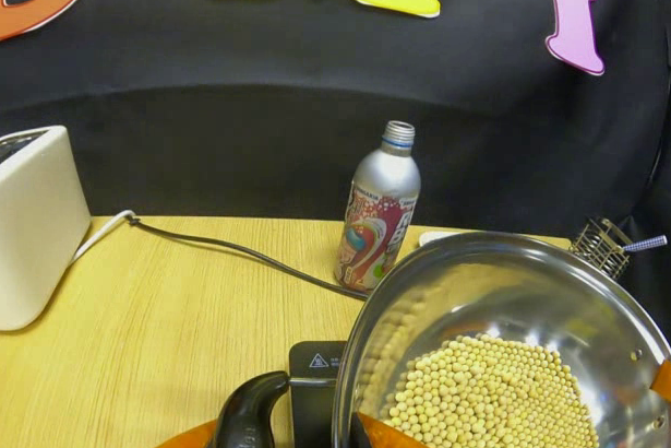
**To reach the metal bottle, which way would the steel pot at pixel (532,301) need to slide across the image, right or left?**
left

**Is the metal bottle less than 3 cm wide?**
nope

**Judging by the image, which way, down or up, should the steel pot at pixel (532,301) go to reach the metal bottle?**
up

